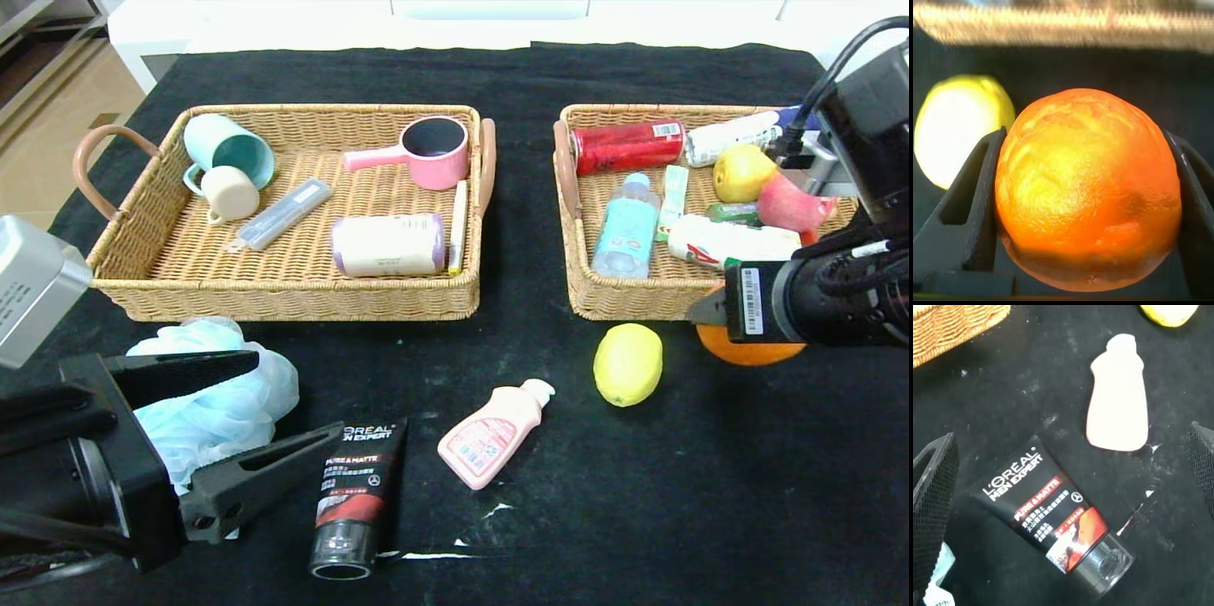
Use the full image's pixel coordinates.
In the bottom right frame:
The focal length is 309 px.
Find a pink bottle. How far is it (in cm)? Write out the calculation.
Position in the image: (1120, 393)
Edge pixels: (1092, 392), (1145, 392)
Apparent size = 1145 − 1092 = 53 px
Real size ≈ 5.0 cm
Distance from the camera = focal length × real size ÷ apparent size = 309 × 5.0 ÷ 53 = 29.2 cm
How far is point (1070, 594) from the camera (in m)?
0.241
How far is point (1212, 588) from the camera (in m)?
0.267
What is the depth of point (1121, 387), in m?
0.277
